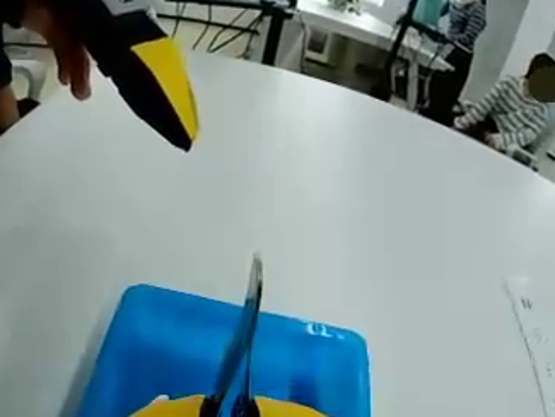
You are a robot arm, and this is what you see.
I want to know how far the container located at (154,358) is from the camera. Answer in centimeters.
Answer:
around 17.7 cm
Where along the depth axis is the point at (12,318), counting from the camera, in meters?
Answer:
around 0.168 m
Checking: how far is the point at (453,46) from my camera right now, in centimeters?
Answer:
around 167.7 cm
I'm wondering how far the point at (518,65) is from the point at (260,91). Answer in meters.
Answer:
around 3.888 m
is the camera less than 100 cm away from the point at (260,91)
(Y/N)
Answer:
Y
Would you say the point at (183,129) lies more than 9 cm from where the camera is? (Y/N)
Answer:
Y
